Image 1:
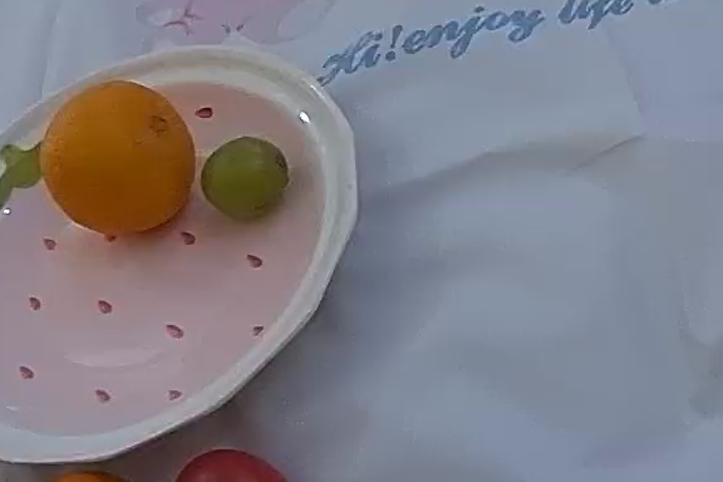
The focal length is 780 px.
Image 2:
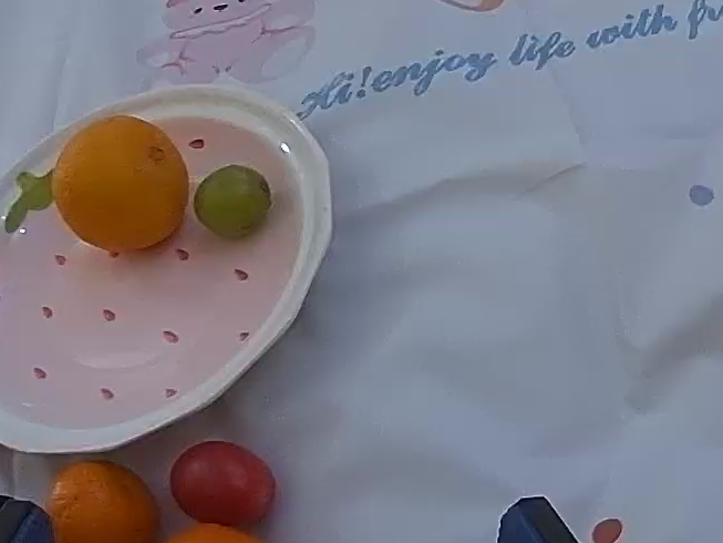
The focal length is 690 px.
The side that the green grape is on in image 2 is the left.
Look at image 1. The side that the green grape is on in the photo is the left.
